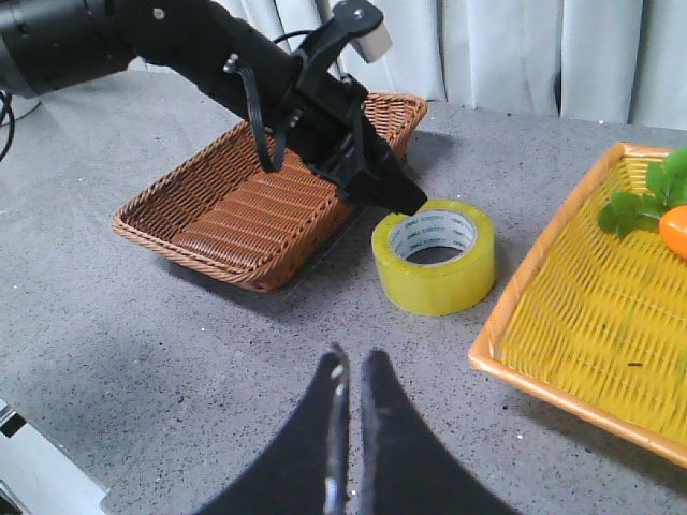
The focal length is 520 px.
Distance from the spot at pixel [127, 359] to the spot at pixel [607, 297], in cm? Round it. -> About 44 cm.
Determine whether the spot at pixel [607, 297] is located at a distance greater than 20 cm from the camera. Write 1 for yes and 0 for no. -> 1
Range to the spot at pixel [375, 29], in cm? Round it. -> About 36 cm.
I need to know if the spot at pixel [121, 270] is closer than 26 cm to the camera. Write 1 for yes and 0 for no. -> 0
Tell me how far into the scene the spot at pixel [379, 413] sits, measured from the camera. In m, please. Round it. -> About 0.08 m.
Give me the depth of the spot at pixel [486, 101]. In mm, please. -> About 718 mm.
